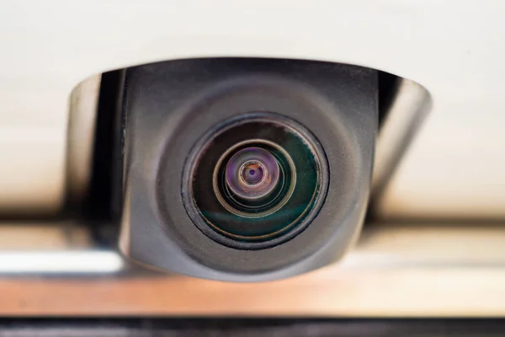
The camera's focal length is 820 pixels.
How far from the circular lens rim at x=289, y=229 is the black plastic housing at x=221, y=98?
Answer: approximately 1.4 cm
What is the depth value of the camera lens at x=255, y=180?
Answer: approximately 7.8 cm
How much distance separates the camera from the black plastic housing at x=221, y=98?
Answer: approximately 7.2 cm
need distance the camera lens at x=255, y=180 to point x=43, y=2
Answer: approximately 2.5 cm
How far away from the viewer does the circular lens rim at x=289, y=229 sit?
Answer: approximately 7.7 cm
What's the distance to point x=244, y=36 from the camera position?
Answer: approximately 6.9 cm
Is the gap between the camera and point x=43, y=2 smaller than 5 cm?
Answer: no
What depth would a depth sensor at the camera report for point x=135, y=113?
Answer: approximately 7.3 cm
